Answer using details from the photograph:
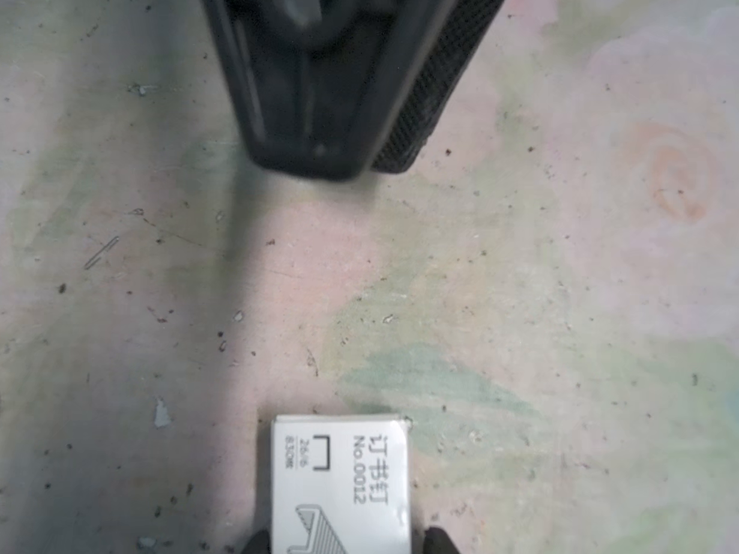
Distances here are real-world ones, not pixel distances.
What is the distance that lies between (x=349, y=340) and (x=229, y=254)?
1.61 inches

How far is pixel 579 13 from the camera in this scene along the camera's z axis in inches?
5.26

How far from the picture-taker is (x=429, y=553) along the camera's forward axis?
0.083 metres

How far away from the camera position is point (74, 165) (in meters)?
0.118

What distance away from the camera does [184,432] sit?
10.1 centimetres

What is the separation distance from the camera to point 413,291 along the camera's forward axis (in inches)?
4.39

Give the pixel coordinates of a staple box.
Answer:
(340, 476)

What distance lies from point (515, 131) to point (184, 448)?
123mm

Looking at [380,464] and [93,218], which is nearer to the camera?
[380,464]

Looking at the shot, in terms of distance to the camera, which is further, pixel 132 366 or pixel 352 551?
pixel 132 366

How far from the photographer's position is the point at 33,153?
0.119 metres

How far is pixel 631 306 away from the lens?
112 mm

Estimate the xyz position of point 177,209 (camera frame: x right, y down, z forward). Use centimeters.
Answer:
(-5.6, -1.8, 11.5)

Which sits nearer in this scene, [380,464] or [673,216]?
[380,464]

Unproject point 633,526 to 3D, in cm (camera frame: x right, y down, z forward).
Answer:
(6.4, 5.7, 9.9)

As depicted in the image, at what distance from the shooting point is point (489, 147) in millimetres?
123

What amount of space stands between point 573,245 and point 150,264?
0.386 feet

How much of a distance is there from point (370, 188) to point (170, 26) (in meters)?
0.081
